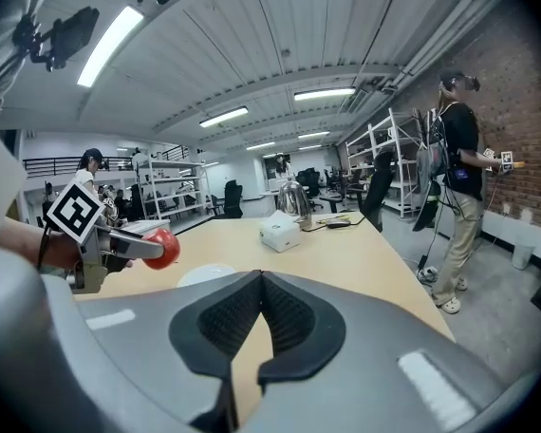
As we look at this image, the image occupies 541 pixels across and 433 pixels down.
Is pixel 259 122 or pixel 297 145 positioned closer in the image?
pixel 259 122

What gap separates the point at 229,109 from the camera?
2.754 metres

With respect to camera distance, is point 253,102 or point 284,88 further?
point 253,102

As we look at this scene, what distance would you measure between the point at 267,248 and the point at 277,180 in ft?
7.340

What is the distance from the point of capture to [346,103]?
295.5cm

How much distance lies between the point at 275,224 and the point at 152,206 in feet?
12.759

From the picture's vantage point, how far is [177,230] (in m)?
3.105

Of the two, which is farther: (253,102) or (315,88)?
(253,102)

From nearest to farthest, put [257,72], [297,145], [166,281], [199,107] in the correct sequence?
[166,281] → [257,72] → [199,107] → [297,145]

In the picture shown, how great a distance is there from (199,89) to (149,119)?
1.518 meters

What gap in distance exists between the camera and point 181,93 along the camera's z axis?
5.868ft

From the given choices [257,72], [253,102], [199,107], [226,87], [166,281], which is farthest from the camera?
[253,102]

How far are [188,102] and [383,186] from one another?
3494 mm

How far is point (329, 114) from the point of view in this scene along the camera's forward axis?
3.392m

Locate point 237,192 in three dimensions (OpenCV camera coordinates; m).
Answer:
(-0.634, -0.465, 2.704)

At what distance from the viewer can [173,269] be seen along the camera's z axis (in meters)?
0.414

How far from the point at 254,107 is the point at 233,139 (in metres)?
1.881

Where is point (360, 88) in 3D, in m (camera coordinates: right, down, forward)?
(1.980, -2.666, 2.109)

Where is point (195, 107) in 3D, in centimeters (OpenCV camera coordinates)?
(-147.8, -213.7, 217.5)

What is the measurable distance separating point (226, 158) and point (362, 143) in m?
4.882

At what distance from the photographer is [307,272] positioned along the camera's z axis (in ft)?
1.123

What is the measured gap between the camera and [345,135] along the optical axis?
4319 mm

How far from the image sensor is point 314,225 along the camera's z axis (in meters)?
0.632
